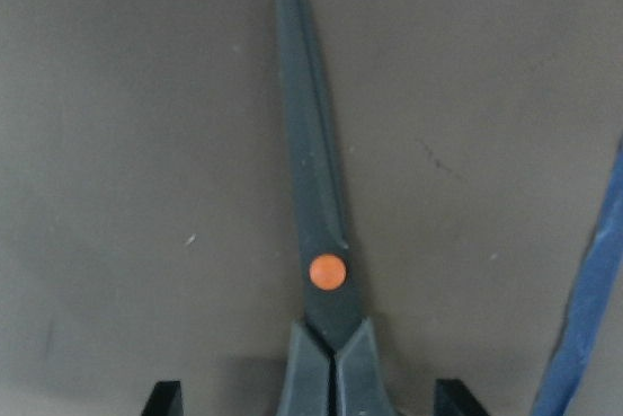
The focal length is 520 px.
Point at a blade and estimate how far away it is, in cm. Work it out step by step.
Position in the image: (334, 313)
Edge pixels: (291, 167), (337, 162)
Span in pixels = √((337 - 291)² + (167 - 162)²) = 46 px
True span ≈ 1.3 cm
Depth = focal length · true span / span in pixels = 520 · 1.3 / 46 = 14.7 cm
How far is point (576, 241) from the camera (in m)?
0.150
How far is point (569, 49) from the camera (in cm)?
14.2
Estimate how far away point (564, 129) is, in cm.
14.5
